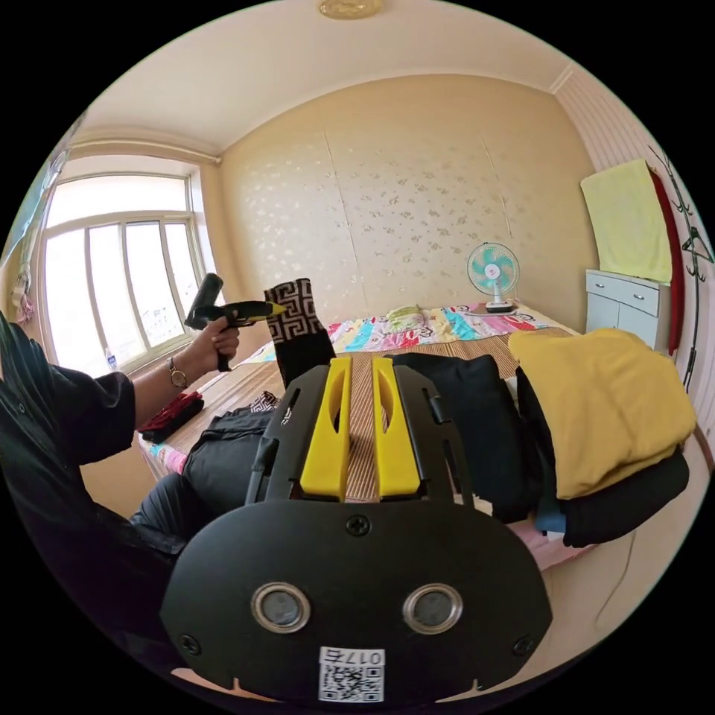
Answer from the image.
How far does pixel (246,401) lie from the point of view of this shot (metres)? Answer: 0.895m.
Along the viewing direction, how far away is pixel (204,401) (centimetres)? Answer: 99.1cm.
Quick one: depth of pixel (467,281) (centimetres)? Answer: 153.8cm.
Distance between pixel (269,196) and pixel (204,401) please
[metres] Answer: 2.023m.
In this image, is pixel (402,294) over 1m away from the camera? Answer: Yep.
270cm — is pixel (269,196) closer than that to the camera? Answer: Yep.
